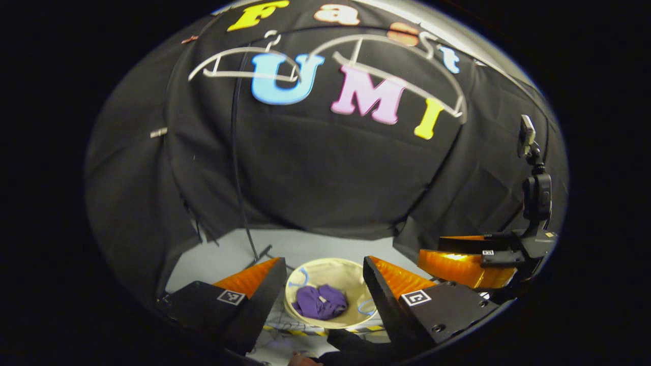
sensor-to-spot at pixel (221, 193) distance (inches): 34
depth reading for the spot at pixel (352, 139) (inches): 29
the spot at pixel (217, 111)/the spot at pixel (207, 282) closer to camera: spot at pixel (217, 111)
est. distance the spot at pixel (207, 282) to the spot at pixel (221, 193) (inches): 29
depth to the spot at pixel (301, 183) (inches): 34
the spot at pixel (370, 173) distance from lens (inches): 35
distance camera to the spot at pixel (193, 213) (inches): 35
the spot at pixel (217, 111)–the spot at pixel (352, 139) distance (inches): 26
